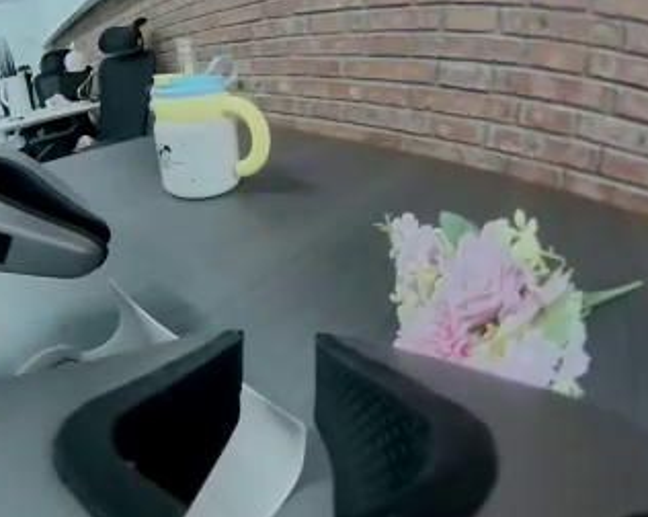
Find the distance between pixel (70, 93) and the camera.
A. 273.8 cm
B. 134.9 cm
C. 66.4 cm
B
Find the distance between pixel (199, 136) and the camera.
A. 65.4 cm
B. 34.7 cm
B
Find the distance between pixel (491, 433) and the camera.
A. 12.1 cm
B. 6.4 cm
B
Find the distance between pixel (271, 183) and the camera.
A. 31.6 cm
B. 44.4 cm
B
